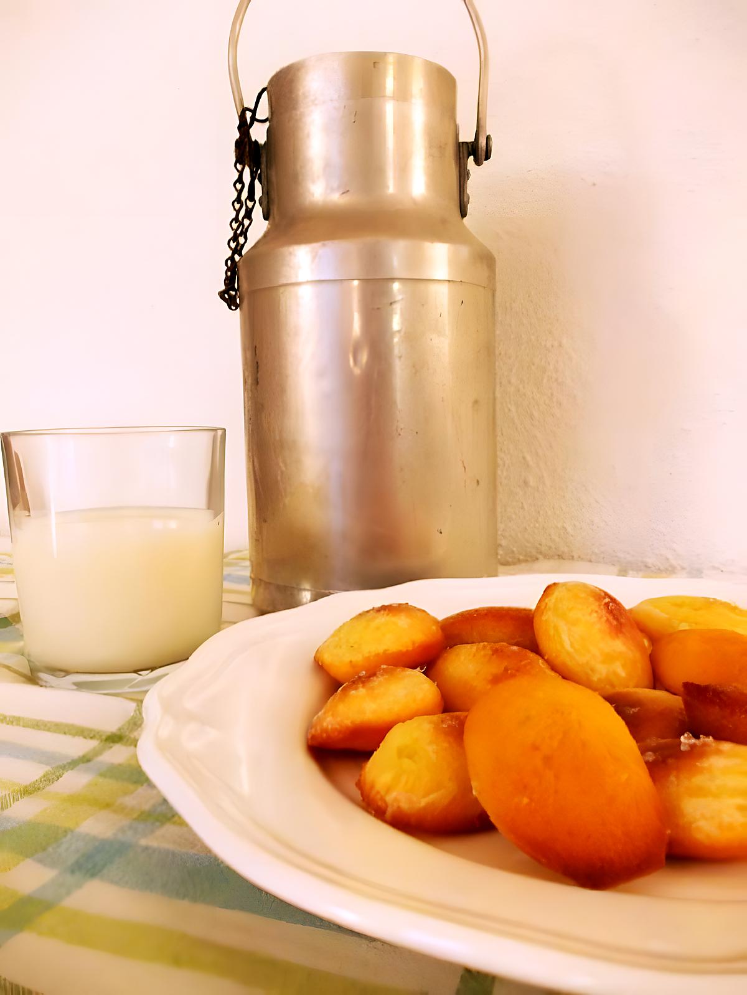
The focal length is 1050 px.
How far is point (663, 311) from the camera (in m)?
0.578
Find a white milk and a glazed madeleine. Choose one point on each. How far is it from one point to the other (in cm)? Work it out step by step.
White milk: at (118, 585), depth ~ 40.9 cm
Glazed madeleine: at (564, 781), depth ~ 26.0 cm
Gap in the image plane ~ 15.0 cm
Depth gap = 40.9 - 26.0 = 14.9 cm
Total distance = sqrt(gap in the image plane**2 + depth gap**2) = sqrt(15.0**2 + 14.9**2) = 21.1 cm
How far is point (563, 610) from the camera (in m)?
0.326
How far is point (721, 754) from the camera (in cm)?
27.1
